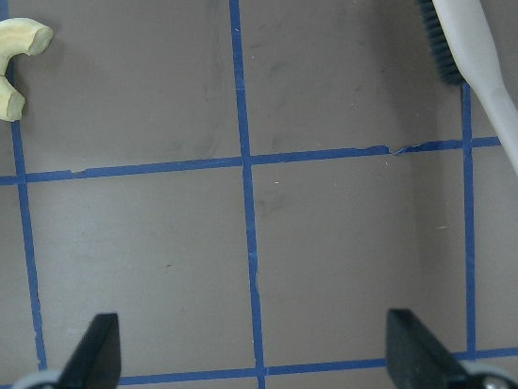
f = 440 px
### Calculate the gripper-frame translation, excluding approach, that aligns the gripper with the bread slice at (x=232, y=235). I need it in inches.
I can't find the bread slice in this picture.

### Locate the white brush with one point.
(x=471, y=41)

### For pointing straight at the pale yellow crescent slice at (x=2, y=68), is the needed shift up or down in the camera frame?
up

